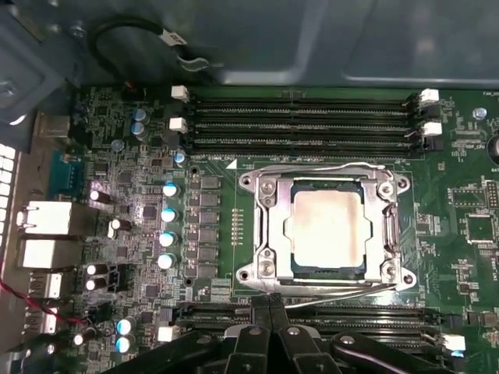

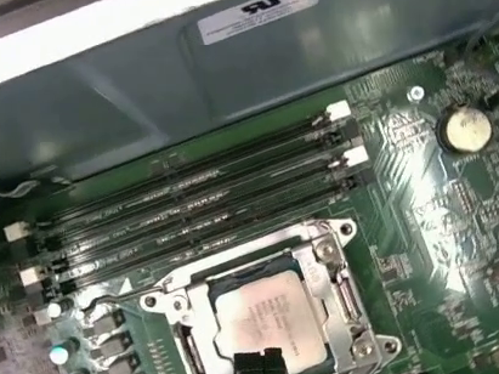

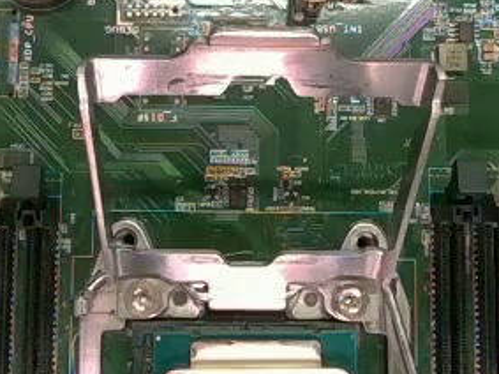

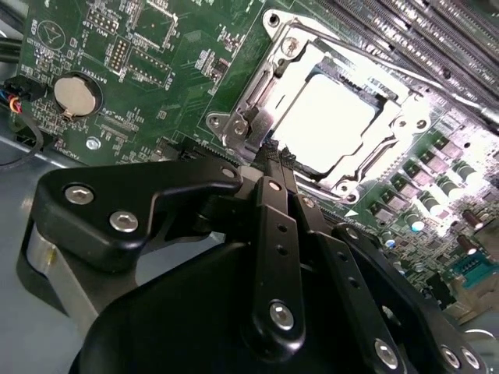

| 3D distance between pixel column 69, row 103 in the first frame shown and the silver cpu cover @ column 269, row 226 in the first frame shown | 5.8 inches |
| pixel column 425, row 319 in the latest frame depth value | 3.3 inches |
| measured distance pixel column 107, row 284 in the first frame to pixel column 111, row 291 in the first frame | 0.2 inches |
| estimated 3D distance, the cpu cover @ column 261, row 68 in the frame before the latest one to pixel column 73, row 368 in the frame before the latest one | 3.4 inches |
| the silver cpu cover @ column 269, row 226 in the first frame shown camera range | 7.0 inches |
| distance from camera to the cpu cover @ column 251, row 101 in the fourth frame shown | 6.0 inches |
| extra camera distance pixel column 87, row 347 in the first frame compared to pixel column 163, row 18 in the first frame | 1.0 inches |
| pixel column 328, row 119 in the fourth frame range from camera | 6.1 inches |
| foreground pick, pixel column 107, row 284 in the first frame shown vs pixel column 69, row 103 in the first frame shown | Pixel column 107, row 284 in the first frame shown |
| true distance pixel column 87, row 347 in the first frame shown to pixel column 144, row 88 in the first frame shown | 6.3 inches |
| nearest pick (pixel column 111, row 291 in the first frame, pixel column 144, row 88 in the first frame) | Pixel column 111, row 291 in the first frame |
